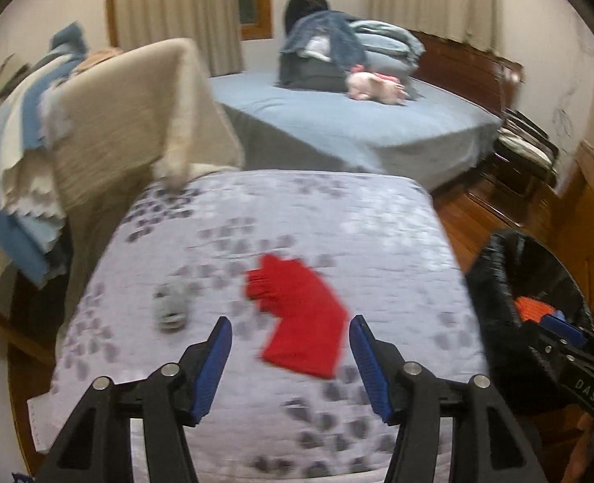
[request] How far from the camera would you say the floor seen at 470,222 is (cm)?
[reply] 114.1 cm
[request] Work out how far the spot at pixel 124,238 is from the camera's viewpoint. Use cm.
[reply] 35.8 cm
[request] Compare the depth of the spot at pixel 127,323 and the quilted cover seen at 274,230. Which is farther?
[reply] the quilted cover seen at 274,230
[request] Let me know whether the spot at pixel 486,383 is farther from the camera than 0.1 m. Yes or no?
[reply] no
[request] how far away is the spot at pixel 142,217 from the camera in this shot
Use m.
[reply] 0.395 m
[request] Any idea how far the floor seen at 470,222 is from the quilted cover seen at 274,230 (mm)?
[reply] 1265 mm
